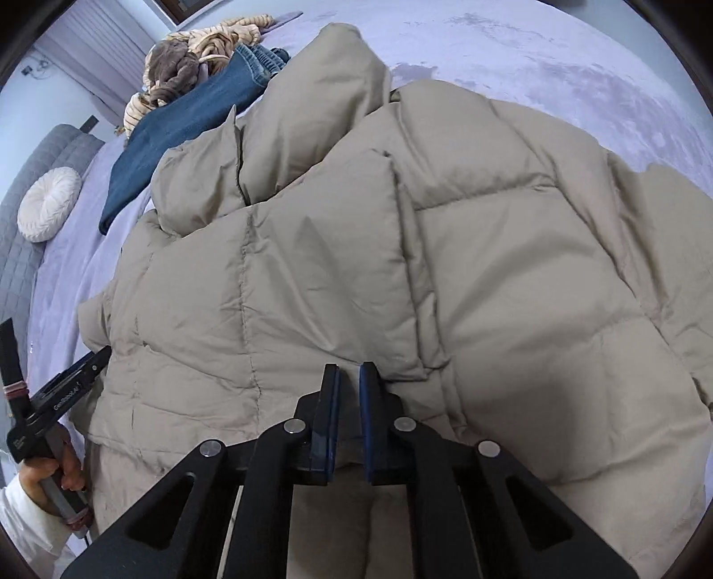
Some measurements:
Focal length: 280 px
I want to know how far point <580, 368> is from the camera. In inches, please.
2.7 inches.
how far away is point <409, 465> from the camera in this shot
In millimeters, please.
64 millimeters.
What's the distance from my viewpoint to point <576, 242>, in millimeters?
77 millimeters.
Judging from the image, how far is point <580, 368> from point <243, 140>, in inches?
8.1 inches.
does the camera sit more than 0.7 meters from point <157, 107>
No.
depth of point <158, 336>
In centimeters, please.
13.7 centimeters.
